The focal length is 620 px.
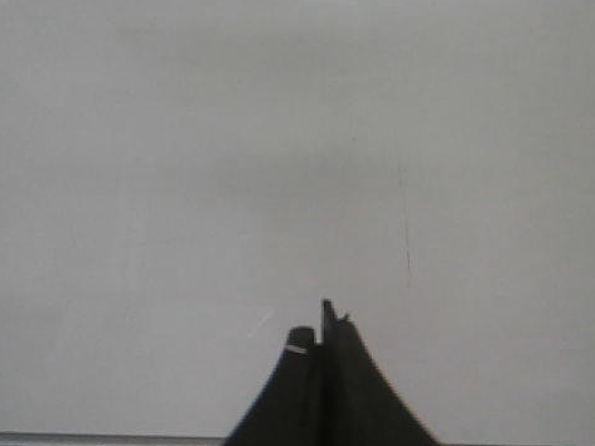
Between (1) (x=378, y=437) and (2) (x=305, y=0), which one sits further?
(2) (x=305, y=0)

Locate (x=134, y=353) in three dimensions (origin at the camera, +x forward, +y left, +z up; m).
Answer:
(0.446, 0.115, -0.092)

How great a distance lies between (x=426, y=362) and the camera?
1.428ft

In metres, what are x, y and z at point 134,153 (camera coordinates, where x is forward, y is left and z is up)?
(0.399, 0.104, 0.045)

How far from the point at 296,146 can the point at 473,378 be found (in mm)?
205

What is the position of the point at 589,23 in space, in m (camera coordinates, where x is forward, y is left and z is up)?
(0.356, -0.170, 0.116)

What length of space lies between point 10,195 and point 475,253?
0.31 m

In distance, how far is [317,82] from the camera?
377mm

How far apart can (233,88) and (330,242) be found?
11.7 centimetres

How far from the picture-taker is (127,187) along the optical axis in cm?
40.6

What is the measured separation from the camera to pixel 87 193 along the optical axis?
1.343 feet

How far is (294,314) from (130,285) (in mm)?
113

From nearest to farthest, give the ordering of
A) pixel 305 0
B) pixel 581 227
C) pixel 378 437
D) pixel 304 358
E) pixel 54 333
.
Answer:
pixel 378 437
pixel 304 358
pixel 305 0
pixel 581 227
pixel 54 333

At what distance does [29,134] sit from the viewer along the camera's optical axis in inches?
15.69

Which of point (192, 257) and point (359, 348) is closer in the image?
point (359, 348)

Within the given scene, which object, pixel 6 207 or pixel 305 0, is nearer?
pixel 305 0

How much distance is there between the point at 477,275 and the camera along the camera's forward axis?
1.352ft

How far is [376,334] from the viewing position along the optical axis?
431mm

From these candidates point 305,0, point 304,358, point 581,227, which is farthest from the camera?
point 581,227

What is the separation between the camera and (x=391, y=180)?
1.296 feet

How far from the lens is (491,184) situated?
392mm

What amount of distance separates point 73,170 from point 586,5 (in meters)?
0.33

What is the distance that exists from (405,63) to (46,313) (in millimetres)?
295
